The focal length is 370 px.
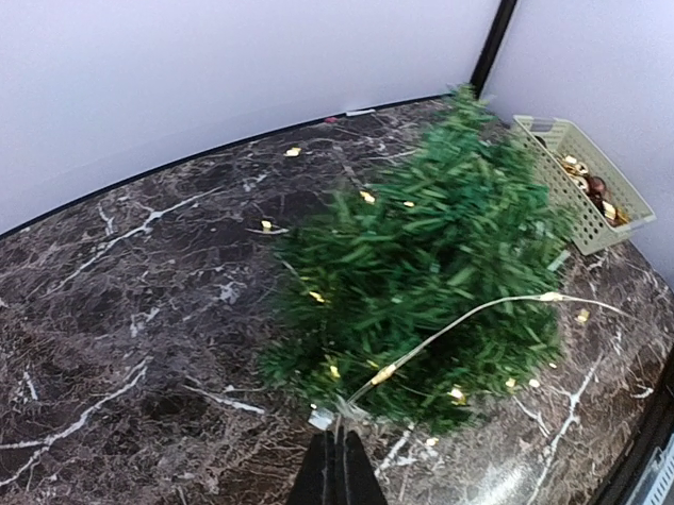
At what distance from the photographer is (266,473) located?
29.3cm

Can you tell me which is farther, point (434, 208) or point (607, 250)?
point (607, 250)

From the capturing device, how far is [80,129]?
398 mm

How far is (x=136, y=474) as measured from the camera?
0.266m

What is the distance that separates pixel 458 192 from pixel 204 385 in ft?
1.004

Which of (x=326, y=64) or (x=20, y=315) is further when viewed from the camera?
(x=326, y=64)

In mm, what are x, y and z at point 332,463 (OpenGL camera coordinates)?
(-1, -50, -77)

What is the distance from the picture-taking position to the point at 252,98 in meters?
0.546

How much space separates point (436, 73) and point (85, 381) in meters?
0.856

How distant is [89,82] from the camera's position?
0.363 meters

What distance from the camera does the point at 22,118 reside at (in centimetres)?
32.8

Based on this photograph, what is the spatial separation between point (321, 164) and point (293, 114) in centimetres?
13.8

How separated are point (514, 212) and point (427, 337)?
0.070 metres

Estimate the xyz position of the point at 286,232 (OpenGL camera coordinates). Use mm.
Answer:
(-64, 26, -466)

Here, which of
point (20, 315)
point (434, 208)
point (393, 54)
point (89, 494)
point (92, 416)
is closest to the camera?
point (434, 208)

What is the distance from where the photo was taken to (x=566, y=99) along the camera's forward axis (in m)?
0.660

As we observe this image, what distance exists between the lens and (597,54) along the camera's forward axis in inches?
21.59

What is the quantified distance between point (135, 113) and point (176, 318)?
300mm

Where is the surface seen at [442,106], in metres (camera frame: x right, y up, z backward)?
(0.232, 0.319, -0.736)

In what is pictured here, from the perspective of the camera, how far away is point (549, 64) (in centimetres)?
65.5

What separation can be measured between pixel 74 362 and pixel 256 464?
8.98 inches

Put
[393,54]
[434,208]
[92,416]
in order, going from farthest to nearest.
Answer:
1. [393,54]
2. [92,416]
3. [434,208]

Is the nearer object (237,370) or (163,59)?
(237,370)
